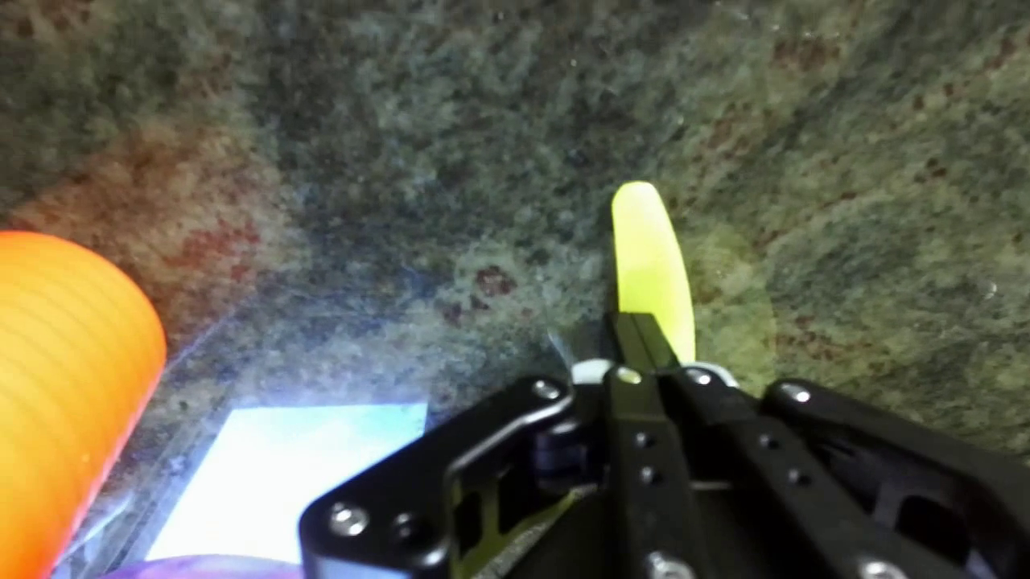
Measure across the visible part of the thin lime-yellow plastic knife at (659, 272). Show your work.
Actual size ≈ 1.9 cm
Edge pixels: (616, 278), (685, 269)
Size in the image = √((685 − 616)² + (278 − 269)²) = 70 px
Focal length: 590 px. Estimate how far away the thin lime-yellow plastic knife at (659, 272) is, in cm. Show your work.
Distance = focal length × actual size ÷ size in the image = 590 × 1.9 ÷ 70 = 16.0 cm
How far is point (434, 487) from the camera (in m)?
0.093
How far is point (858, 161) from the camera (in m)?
0.152
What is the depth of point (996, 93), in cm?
14.5
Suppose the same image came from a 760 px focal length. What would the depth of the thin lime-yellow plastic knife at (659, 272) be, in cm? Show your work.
Distance = focal length × actual size ÷ size in the image = 760 × 1.9 ÷ 70 = 20.6 cm
